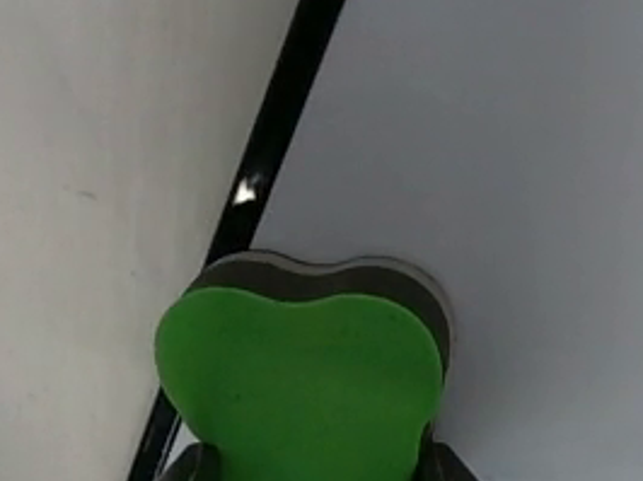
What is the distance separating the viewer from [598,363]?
0.143 meters

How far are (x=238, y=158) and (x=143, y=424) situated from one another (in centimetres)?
5.5

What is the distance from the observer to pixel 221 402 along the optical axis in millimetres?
136

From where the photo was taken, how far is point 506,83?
0.435 feet

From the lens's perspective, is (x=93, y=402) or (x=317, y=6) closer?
(x=317, y=6)

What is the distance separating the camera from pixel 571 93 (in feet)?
0.429

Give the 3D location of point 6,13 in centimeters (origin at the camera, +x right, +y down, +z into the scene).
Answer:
(-4.8, -3.4, 14.8)

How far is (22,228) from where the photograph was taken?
0.161m

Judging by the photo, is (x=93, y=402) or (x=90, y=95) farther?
(x=93, y=402)

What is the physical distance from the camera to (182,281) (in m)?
0.157

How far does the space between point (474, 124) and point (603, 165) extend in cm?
1.9

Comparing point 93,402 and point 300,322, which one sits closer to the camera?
point 300,322

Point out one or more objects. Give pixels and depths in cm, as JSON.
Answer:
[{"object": "small green eraser", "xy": [305, 419], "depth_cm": 13.4}]

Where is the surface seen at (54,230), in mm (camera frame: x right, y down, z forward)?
(-45, -1, 160)

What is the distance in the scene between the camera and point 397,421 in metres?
0.131

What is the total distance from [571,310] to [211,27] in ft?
0.221

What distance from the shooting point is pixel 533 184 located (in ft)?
0.448

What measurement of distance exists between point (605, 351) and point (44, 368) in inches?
3.87
